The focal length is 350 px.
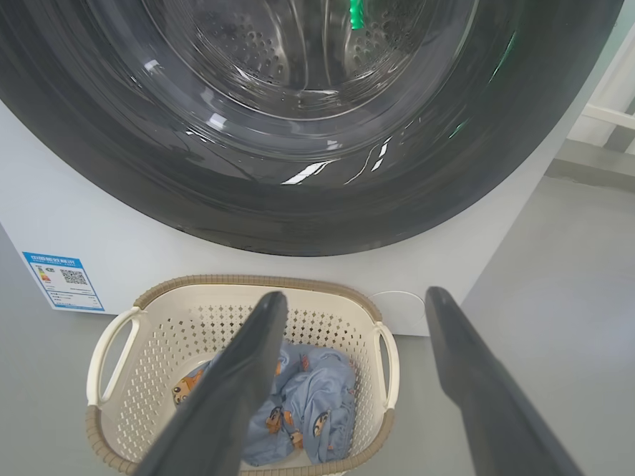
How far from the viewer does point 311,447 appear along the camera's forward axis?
0.403 metres

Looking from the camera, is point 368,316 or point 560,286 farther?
point 560,286

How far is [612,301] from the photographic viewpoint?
719mm

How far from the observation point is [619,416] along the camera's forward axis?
517 mm

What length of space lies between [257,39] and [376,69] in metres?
0.114

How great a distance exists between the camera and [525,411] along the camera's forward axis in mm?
62

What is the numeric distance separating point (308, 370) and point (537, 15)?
42.9cm

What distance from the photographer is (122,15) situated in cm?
29.6

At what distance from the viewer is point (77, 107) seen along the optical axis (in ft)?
1.000

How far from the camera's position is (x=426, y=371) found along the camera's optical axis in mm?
545

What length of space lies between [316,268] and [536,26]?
34.2cm

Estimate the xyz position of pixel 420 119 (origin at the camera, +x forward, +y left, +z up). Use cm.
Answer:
(31.7, -9.5, 11.0)

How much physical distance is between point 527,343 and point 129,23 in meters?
0.721

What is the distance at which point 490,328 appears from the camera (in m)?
0.621

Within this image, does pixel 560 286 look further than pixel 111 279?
Yes

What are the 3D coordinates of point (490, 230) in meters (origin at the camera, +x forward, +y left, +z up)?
(0.410, -0.210, 0.009)

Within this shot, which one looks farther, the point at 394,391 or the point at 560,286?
the point at 560,286
